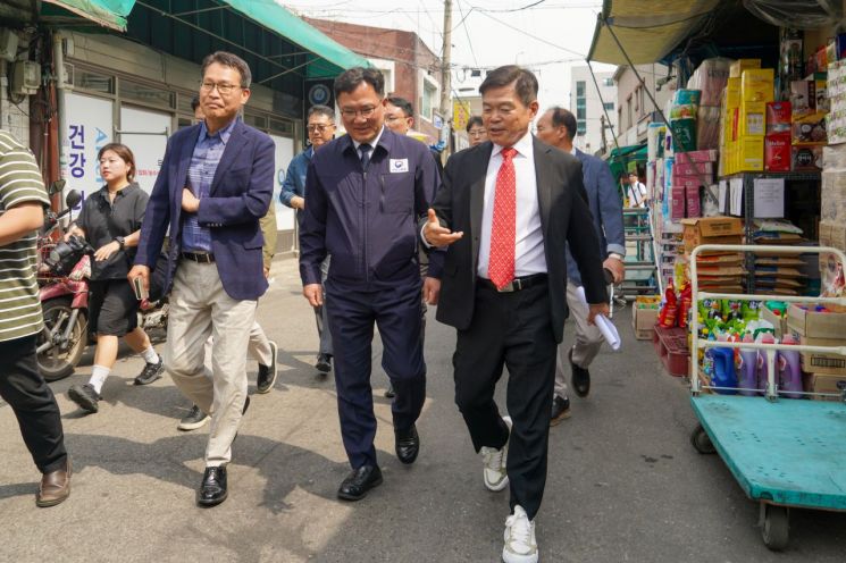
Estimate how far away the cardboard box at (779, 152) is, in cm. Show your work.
Edges: (778, 132), (778, 172)
Physical size ≈ 38.1 cm
Size in the image = 172 - 132 = 40 px
Focal length ≈ 710 px
Depth = focal length * physical size / size in the image = 710 * 38.1 / 40 = 676.3 cm
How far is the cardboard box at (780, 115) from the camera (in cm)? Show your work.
Edges: (779, 101), (779, 133)
Physical size ≈ 30.6 cm
Size in the image = 133 - 101 = 32 px
Depth = focal length * physical size / size in the image = 710 * 30.6 / 32 = 678.9 cm
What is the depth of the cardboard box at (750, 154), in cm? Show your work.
Edges: (751, 136), (751, 172)
Physical size ≈ 34.2 cm
Size in the image = 172 - 136 = 36 px
Depth = focal length * physical size / size in the image = 710 * 34.2 / 36 = 674.5 cm
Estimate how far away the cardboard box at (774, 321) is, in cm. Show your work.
Edges: (764, 303), (788, 333)
Physical size ≈ 29.2 cm
Size in the image = sqrt((788 - 764)^2 + (333 - 303)^2) = 38 px
Depth = focal length * physical size / size in the image = 710 * 29.2 / 38 = 545.6 cm
